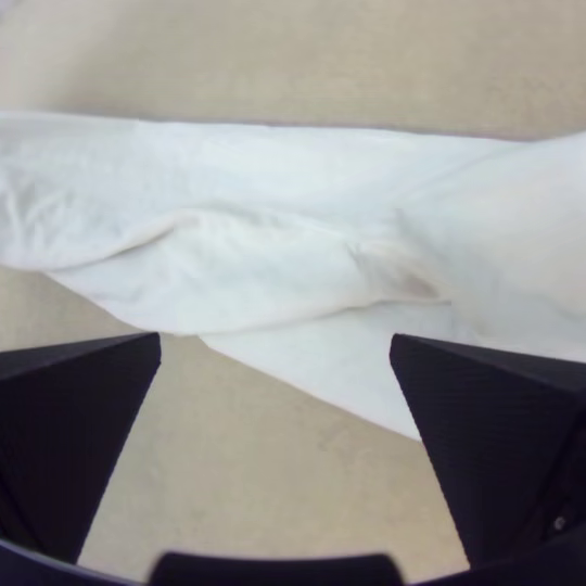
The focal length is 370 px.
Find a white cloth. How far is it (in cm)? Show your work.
Pixel: (290, 243)
Edges: (306, 129), (307, 392)
Apparent span = √((307 − 306)² + (392 − 129)²) = 263 px
Physical span ≈ 14.5 cm
Distance = focal length × physical span / apparent span = 370 × 14.5 / 263 = 20.4 cm
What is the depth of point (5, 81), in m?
0.351
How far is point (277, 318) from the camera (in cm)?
20.0
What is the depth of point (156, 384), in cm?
23.3
